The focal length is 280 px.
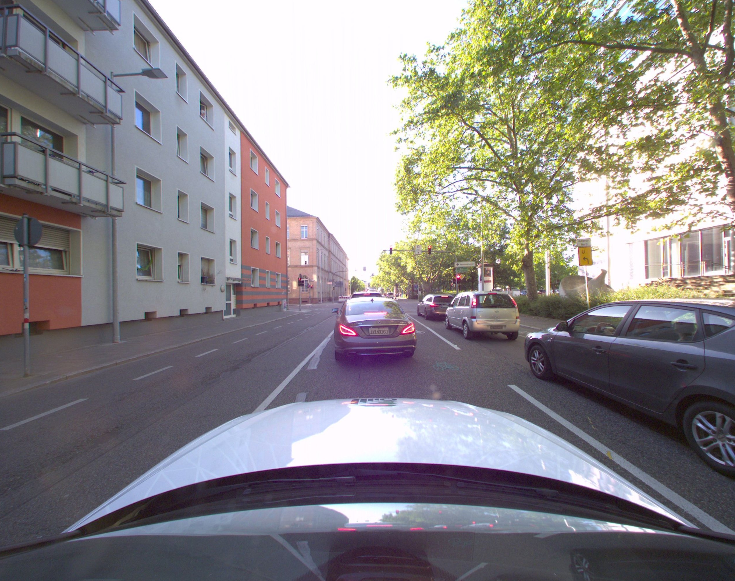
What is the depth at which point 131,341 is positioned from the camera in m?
9.56

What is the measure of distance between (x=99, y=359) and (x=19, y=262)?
3.09m

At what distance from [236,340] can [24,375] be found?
483cm

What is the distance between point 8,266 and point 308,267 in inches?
1492

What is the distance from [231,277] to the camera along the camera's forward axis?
17.1 m

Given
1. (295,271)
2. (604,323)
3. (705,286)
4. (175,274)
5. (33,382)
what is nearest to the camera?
(604,323)

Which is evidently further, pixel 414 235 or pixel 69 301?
pixel 414 235

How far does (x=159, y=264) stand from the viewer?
1145 cm

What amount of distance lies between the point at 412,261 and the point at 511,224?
3395 cm

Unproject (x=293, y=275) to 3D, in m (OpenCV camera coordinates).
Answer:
(-11.67, -2.33, 44.83)

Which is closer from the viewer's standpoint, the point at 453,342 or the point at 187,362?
the point at 187,362

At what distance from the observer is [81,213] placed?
8.13 meters

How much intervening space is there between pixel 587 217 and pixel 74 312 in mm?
23281

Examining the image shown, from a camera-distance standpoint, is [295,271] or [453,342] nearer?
[453,342]

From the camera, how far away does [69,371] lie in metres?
6.05

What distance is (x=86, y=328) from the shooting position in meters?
8.61

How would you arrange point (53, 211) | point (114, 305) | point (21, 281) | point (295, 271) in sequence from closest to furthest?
point (21, 281), point (53, 211), point (114, 305), point (295, 271)

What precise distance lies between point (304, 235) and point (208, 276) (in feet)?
102

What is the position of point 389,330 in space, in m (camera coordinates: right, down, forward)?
(0.46, 0.82, 5.81)

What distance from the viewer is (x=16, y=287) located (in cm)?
680

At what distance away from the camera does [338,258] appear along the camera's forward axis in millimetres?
69190

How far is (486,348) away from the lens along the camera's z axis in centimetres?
765

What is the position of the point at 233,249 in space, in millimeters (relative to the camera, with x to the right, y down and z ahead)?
(-8412, -2545, 17799)
